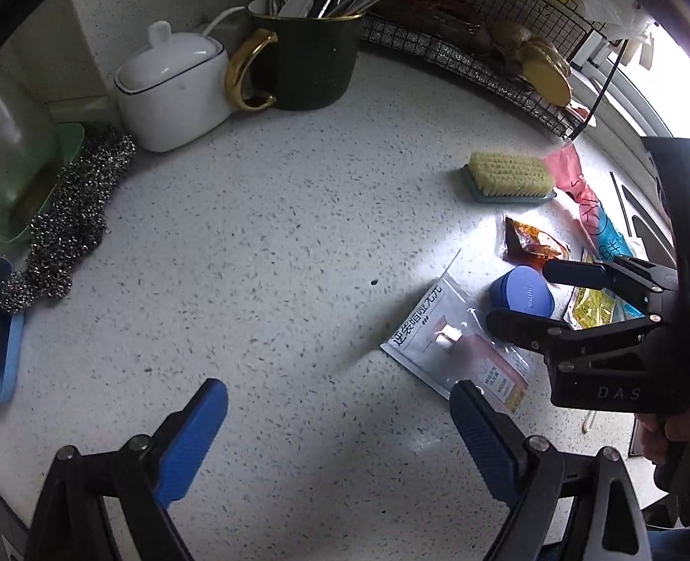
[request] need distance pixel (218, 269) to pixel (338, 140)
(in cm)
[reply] The straight-line distance between pixel (218, 269) and pixel (338, 140) is 12.8 cm.
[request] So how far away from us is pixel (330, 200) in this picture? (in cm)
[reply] The distance between the camera and pixel (330, 200) comes out to 18.5 cm.
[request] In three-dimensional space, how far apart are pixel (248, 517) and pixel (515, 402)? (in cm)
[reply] A string stretched from pixel (248, 517) to pixel (515, 402) would measure 17.8 cm.
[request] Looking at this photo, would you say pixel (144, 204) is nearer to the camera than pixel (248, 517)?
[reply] no
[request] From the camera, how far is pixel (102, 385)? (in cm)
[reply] The camera sees pixel (102, 385) at a depth of 12.4 cm.
